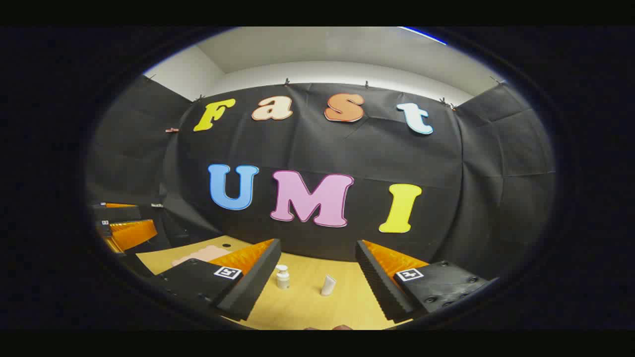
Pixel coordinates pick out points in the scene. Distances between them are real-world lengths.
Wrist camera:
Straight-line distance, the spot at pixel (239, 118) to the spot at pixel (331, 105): 60.5 centimetres.
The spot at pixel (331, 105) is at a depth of 69.7 centimetres.
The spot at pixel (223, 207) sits 79.1 centimetres from the camera.
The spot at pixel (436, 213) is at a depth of 60.5 centimetres.
